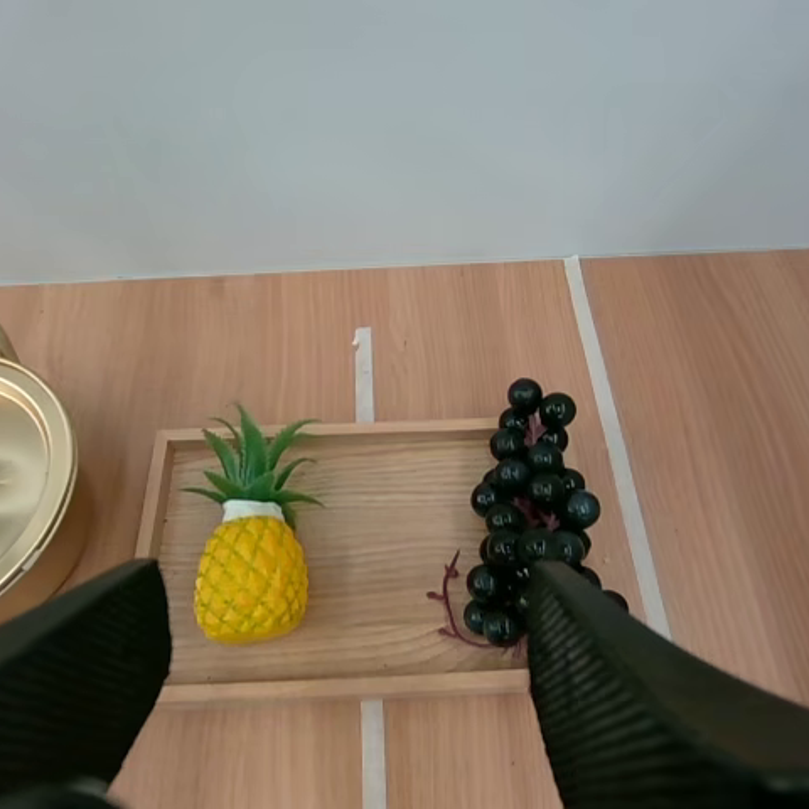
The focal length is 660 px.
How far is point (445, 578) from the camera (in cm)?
37.6
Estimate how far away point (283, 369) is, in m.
0.460
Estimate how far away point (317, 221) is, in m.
0.465
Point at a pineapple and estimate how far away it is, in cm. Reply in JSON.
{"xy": [253, 572], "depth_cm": 32.1}
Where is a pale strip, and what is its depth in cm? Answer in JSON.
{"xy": [582, 312], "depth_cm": 48.3}
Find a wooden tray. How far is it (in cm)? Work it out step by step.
Location: (395, 484)
Edge pixels: (325, 425), (335, 696)
Apparent span = sqrt((335 - 325)^2 + (696 - 425)^2) = 271 px
True span: about 15.7 cm
Distance from the camera = focal length * true span / apparent span = 660 * 15.7 / 271 = 38.2 cm
